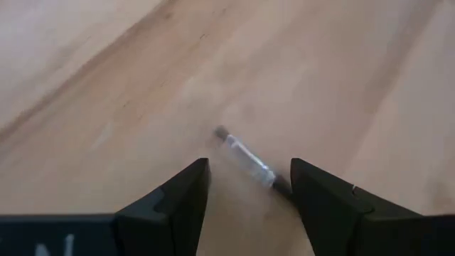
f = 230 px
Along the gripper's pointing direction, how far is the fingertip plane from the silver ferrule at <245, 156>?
About 1.0 cm.
